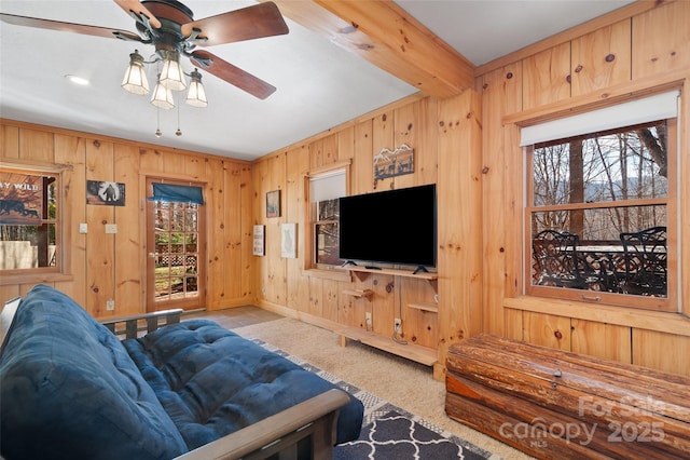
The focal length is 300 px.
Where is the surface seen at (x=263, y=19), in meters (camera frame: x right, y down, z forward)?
(-0.37, -0.96, 1.39)

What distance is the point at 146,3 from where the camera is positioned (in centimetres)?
148

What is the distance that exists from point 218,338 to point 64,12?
2.18 m

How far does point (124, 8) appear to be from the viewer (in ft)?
4.41

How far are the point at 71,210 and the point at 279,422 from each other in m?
4.45

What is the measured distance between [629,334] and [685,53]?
1630 mm

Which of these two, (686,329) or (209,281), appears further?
(209,281)

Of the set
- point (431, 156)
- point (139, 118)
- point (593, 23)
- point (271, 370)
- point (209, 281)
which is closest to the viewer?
point (271, 370)

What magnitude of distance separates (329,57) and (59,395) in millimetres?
2371

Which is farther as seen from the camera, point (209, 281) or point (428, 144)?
point (209, 281)

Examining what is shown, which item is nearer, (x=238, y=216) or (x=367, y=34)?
(x=367, y=34)

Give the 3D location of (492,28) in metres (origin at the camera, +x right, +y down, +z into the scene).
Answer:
(0.98, -1.33, 2.02)

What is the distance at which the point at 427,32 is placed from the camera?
2.03m

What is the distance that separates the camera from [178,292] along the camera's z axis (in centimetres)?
479

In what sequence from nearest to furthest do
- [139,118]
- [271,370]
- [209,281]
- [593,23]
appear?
[271,370]
[593,23]
[139,118]
[209,281]

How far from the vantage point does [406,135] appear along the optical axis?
10.0 ft

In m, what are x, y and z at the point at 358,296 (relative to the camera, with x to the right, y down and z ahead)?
(0.15, 0.73, 3.34)

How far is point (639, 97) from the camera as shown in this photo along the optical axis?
72.9 inches

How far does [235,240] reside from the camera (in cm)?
532

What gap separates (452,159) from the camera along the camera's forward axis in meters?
2.50

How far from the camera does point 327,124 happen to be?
3.72 meters

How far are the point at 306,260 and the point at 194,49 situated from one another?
2.89 meters

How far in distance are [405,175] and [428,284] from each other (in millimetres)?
1094
